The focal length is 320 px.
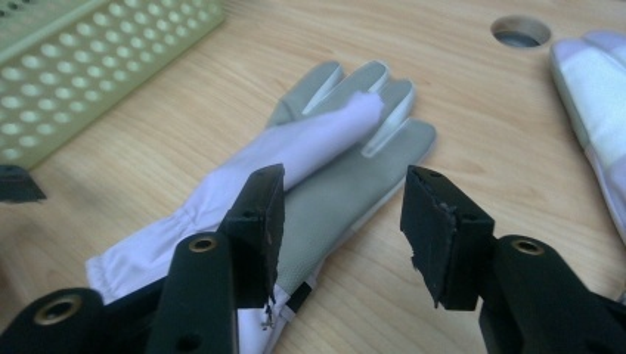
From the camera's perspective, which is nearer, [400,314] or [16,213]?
[400,314]

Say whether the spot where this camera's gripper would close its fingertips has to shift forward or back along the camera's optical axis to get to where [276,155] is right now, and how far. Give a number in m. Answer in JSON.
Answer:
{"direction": "forward", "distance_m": 0.078}

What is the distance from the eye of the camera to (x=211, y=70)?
0.316m

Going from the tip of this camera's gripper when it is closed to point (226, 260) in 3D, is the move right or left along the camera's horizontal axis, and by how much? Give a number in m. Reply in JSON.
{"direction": "left", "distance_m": 0.026}

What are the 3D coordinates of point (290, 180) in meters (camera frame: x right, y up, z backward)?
(-0.013, -0.002, -0.188)

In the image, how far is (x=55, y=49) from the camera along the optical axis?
242 mm

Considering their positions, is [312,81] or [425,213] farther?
[312,81]

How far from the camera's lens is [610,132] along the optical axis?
0.636 feet

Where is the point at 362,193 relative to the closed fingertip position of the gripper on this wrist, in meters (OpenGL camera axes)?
(0.021, -0.004, -0.082)

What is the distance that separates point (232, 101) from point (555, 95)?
0.874ft

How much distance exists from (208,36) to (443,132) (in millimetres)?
264

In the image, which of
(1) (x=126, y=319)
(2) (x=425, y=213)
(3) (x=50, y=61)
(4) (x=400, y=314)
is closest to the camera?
(1) (x=126, y=319)

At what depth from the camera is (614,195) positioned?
0.182 meters

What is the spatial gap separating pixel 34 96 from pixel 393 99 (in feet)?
0.900

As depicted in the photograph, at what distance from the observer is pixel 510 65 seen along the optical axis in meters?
0.274

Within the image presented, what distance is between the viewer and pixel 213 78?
309 millimetres

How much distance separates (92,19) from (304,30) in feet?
0.616

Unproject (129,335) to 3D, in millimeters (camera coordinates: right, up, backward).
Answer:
(-36, -31, -62)

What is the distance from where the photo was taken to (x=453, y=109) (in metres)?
0.254

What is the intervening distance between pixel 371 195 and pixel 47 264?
0.226m

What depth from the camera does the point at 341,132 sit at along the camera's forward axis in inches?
7.26

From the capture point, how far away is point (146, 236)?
18.6cm

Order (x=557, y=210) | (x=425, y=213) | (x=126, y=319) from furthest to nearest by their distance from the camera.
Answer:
(x=557, y=210) > (x=425, y=213) > (x=126, y=319)

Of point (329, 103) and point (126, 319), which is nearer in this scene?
point (126, 319)

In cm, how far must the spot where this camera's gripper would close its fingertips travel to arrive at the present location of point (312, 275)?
8.0

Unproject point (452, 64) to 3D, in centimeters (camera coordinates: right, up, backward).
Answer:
(12.4, 10.0, -28.3)

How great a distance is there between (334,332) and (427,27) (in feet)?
0.951
